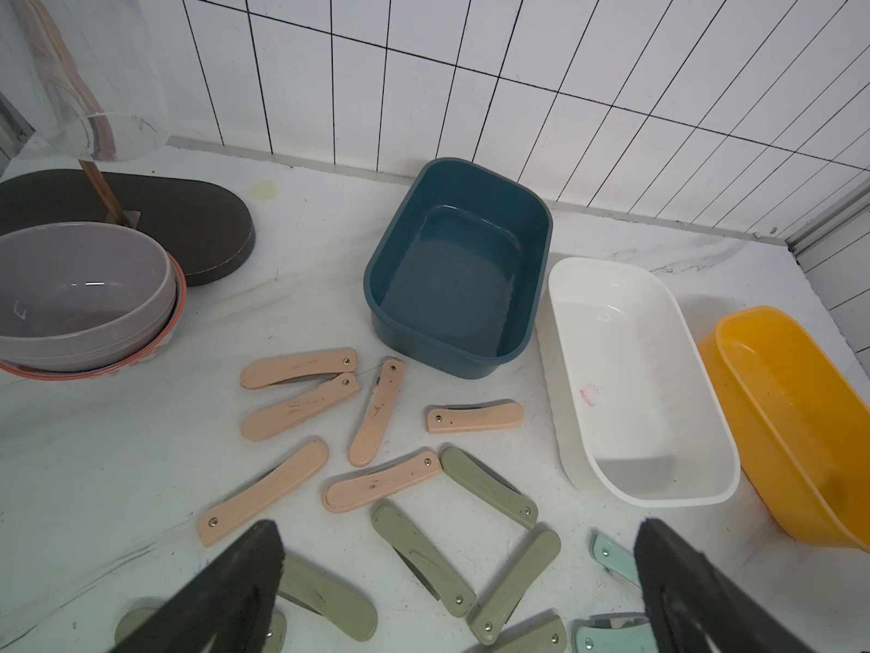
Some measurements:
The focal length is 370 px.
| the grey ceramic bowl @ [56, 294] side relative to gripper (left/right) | left |
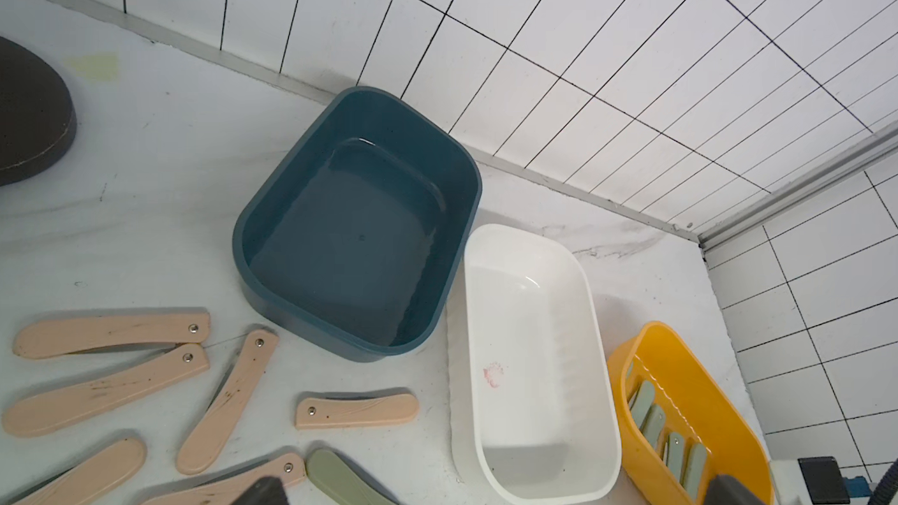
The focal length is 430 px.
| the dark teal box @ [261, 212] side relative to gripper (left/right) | left |
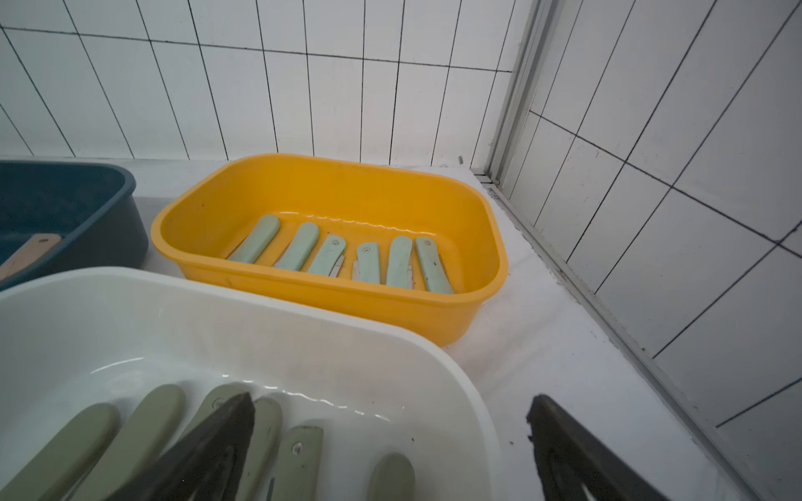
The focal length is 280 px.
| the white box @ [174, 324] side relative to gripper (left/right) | left |
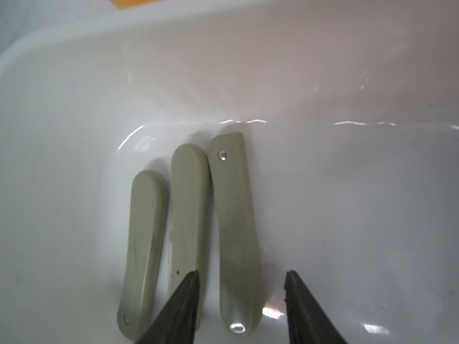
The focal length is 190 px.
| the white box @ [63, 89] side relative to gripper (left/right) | left |
